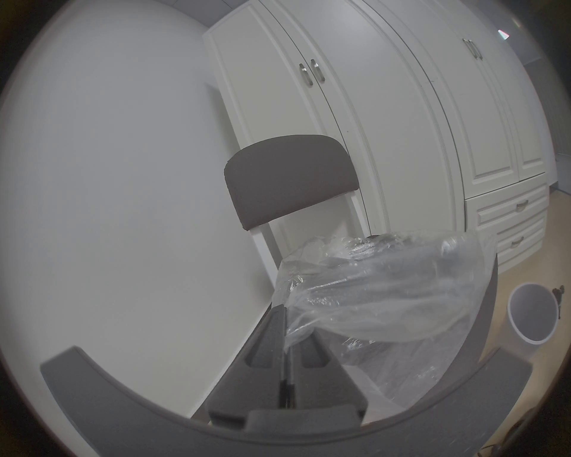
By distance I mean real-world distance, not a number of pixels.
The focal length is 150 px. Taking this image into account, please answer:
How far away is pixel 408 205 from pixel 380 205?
0.103 metres

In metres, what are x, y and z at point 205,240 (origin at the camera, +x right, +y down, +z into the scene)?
(-0.339, 0.050, 0.609)

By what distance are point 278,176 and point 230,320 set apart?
2.061ft

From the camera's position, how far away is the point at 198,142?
64.9 cm

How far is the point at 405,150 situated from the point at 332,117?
0.271 m

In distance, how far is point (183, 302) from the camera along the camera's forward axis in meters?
0.454

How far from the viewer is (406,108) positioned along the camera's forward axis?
0.339 m

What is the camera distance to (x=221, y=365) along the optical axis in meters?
0.471

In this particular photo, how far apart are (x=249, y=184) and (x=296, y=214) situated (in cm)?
31.2

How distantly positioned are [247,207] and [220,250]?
0.426 metres

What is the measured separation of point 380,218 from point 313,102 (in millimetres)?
481

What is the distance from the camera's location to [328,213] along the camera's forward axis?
56.4 centimetres

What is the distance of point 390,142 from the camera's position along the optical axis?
0.405 metres

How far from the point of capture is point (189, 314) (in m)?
0.457

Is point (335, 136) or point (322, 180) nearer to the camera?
point (322, 180)

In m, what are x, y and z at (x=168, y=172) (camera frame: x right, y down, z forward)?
(-0.450, -0.220, 0.485)

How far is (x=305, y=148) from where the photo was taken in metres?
0.390

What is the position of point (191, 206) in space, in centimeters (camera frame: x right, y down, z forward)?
(-39.1, -9.6, 58.4)

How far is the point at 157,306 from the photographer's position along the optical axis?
14.47 inches

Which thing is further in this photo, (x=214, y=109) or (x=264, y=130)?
(x=214, y=109)

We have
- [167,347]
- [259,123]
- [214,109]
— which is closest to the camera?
[167,347]

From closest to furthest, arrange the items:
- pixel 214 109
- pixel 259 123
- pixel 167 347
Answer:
pixel 167 347 < pixel 259 123 < pixel 214 109

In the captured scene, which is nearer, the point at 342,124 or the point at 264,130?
the point at 342,124
